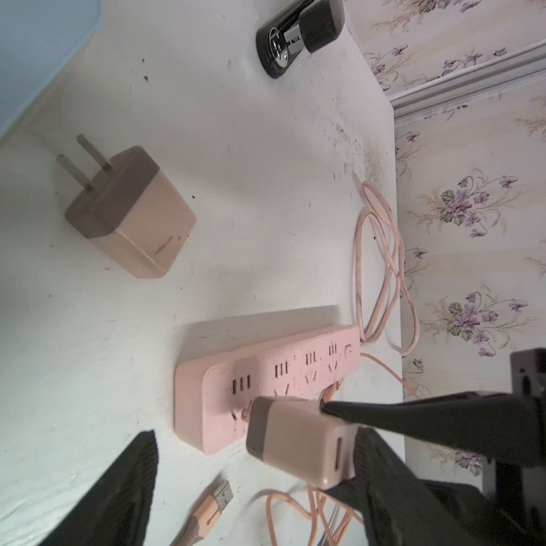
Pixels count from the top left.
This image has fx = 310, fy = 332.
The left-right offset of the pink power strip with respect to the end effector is 2.8cm right.
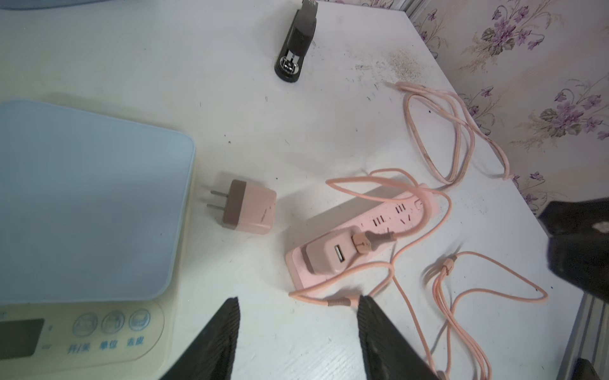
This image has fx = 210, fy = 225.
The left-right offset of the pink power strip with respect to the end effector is 10.8cm right.
